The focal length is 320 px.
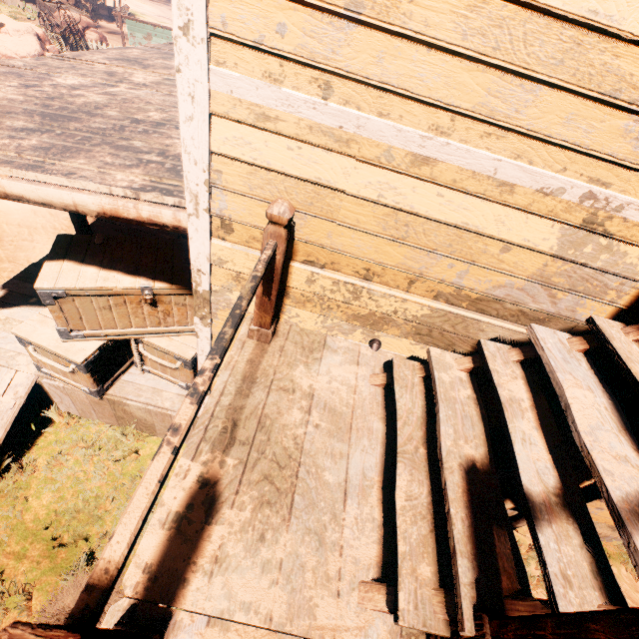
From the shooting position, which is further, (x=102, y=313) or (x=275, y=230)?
(x=102, y=313)

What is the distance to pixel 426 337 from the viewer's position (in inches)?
109

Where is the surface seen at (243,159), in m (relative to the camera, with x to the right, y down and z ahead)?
(-0.47, -0.99, 1.98)

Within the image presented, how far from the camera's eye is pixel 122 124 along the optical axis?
3.28 metres

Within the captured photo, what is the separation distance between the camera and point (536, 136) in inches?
65.8

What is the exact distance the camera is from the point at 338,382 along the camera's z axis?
2.53m

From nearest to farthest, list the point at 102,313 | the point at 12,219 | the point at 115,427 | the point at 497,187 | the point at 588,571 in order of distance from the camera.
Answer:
the point at 588,571 → the point at 497,187 → the point at 102,313 → the point at 115,427 → the point at 12,219

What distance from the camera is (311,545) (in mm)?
1742

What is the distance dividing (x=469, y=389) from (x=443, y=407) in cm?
30

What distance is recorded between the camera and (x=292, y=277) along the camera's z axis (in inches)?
100

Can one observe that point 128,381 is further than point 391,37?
Yes

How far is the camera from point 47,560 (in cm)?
387

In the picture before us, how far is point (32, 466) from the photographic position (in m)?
4.48

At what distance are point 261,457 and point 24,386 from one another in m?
4.32

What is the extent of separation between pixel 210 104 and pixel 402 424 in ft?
7.43

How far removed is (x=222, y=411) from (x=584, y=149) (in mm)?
2590

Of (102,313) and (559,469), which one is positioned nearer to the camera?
(559,469)

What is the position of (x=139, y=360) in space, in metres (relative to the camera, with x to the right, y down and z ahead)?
(-2.56, 0.59, 4.54)

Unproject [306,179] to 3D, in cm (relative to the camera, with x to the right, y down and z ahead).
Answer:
(-8, -88, 200)

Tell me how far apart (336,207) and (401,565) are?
80.4 inches

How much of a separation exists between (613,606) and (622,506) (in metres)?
0.37

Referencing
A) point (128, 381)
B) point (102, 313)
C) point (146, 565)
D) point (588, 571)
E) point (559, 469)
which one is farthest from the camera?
point (128, 381)

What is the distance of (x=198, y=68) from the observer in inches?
66.3
